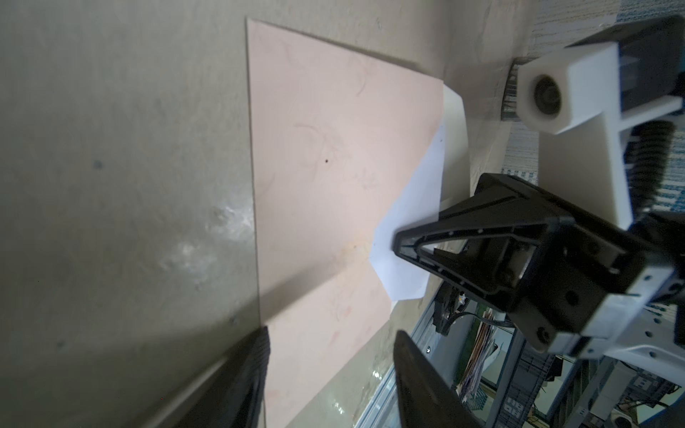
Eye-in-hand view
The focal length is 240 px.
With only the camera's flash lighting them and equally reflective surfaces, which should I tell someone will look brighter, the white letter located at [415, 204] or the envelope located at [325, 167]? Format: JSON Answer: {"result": "the envelope"}
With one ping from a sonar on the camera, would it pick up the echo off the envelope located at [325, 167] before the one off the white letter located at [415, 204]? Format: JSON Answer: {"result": "yes"}
